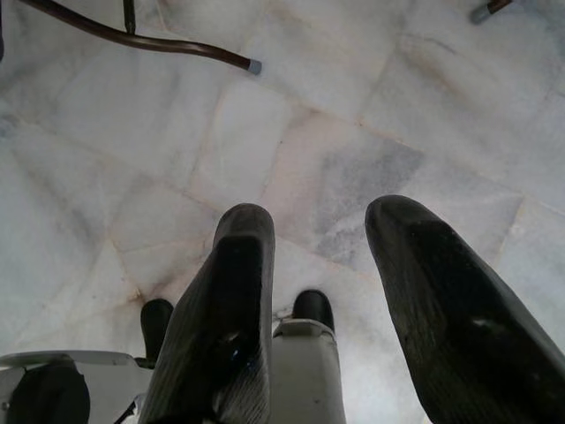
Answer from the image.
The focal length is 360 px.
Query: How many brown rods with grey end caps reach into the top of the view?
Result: There are two, one at the upper left and one at the upper right.
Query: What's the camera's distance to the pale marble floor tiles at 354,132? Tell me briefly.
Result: Approximately 66.7 cm.
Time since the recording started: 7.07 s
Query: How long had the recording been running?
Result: 7.07 s
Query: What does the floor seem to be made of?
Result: Pale marble or similar stone
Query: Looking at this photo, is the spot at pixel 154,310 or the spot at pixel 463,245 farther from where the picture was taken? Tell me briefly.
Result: The spot at pixel 154,310.
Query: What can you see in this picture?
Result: Two dark gripper fingers, white and black robot parts, a stone floor, and brown rods with grey tips.
